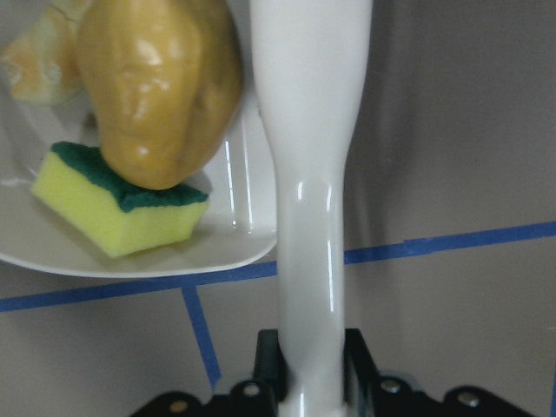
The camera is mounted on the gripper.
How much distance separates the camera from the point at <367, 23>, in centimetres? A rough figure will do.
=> The point at <367, 23> sits about 13 cm away.
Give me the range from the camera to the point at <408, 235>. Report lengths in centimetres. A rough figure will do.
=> I'd estimate 24 cm.
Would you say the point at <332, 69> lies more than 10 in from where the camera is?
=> No
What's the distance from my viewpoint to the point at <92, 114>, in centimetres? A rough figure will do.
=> I'd estimate 21 cm.
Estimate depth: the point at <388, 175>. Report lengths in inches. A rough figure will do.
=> Looks like 9 in.
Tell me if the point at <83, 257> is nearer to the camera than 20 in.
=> Yes
